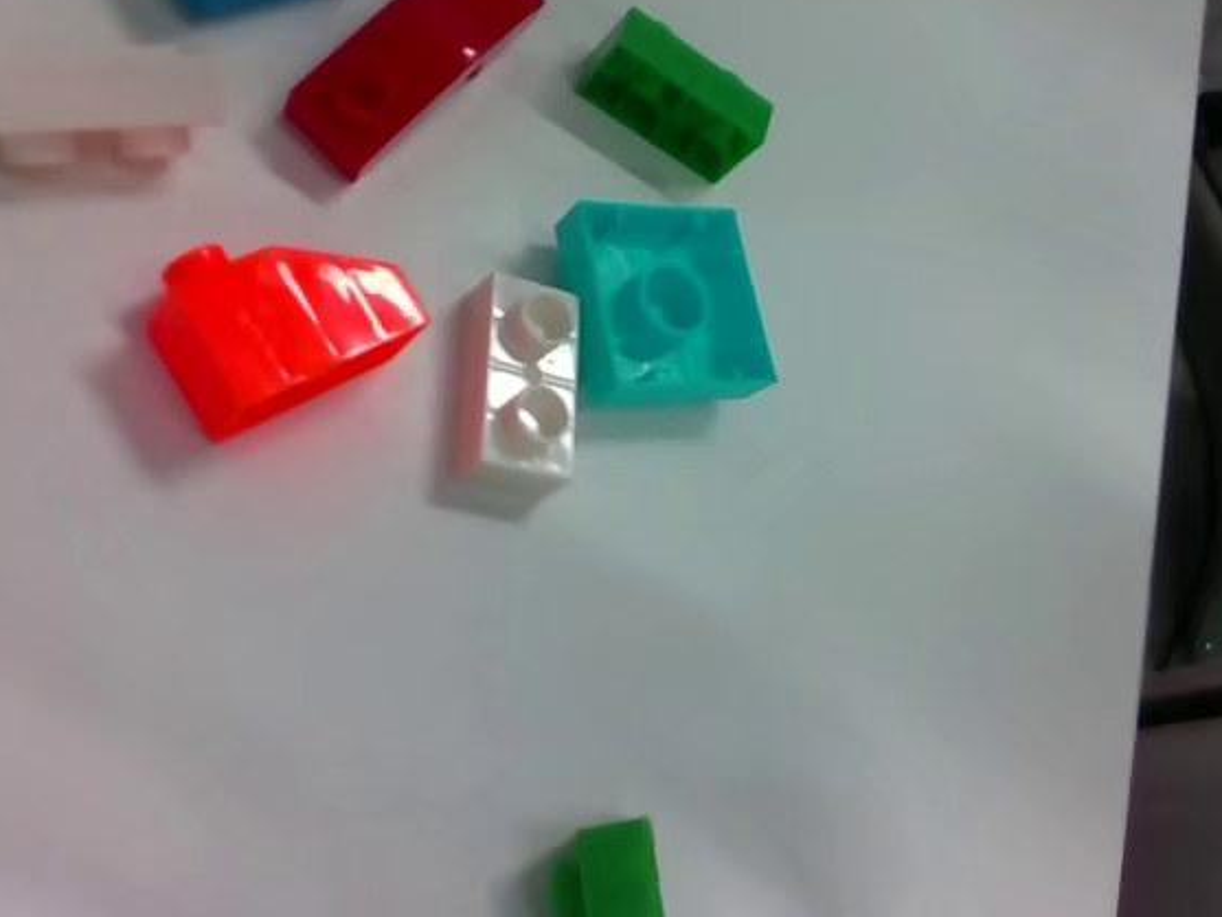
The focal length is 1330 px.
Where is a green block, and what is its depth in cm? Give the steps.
Location: (608, 876)
Edges: (551, 866), (657, 866)
Apparent span = 657 - 551 = 106 px
True span ≈ 1.5 cm
Depth = focal length * true span / apparent span = 1330 * 1.5 / 106 = 18.8 cm
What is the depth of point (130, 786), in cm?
16.4
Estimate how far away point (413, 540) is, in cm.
19.3
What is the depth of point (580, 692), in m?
0.20
